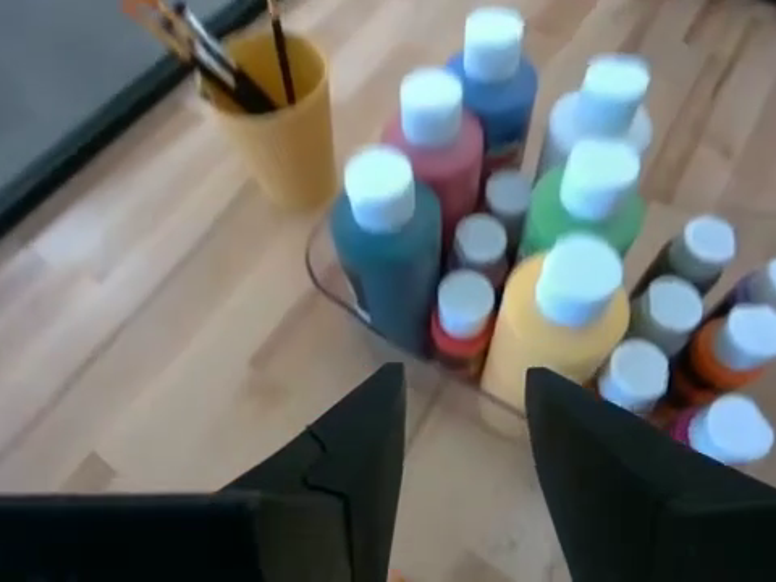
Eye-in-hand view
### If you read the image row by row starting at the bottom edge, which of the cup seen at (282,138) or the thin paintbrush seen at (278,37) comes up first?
the cup

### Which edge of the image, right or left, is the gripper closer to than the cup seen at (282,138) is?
right

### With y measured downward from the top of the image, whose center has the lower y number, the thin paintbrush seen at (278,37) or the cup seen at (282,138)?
the thin paintbrush

